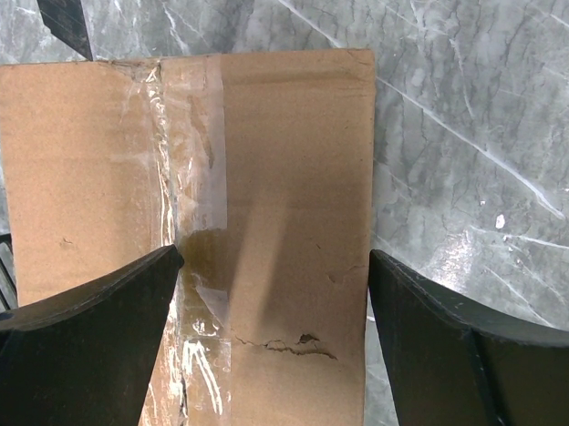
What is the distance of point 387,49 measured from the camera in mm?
210

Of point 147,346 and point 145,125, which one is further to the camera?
point 145,125

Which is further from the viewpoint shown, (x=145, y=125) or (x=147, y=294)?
(x=145, y=125)

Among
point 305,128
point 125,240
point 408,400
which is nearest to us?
point 408,400

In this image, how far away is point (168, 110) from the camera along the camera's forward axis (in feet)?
0.449

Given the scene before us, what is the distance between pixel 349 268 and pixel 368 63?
0.072 meters

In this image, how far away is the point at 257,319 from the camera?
0.141m

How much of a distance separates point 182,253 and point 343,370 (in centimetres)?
7.8

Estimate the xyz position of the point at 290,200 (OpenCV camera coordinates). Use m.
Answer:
(0.002, -0.005, 0.132)

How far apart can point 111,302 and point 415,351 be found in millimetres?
81

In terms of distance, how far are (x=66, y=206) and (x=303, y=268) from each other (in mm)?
106

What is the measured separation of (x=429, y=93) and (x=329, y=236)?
130 mm

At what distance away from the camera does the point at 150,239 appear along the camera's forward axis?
0.148 m

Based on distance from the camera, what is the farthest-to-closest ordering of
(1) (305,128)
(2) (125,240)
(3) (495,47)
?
(3) (495,47), (2) (125,240), (1) (305,128)

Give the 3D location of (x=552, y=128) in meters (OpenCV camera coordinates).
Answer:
(0.150, -0.047, 0.197)

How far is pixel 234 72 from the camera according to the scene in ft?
0.423

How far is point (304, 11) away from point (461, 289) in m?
0.198

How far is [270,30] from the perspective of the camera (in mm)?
224

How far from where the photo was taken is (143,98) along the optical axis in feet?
0.454

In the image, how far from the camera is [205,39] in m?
0.234

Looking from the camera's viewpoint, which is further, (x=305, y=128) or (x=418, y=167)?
(x=418, y=167)

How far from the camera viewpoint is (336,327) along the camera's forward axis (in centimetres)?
13.5

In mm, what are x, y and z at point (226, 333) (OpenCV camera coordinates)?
(-24, 49, 145)
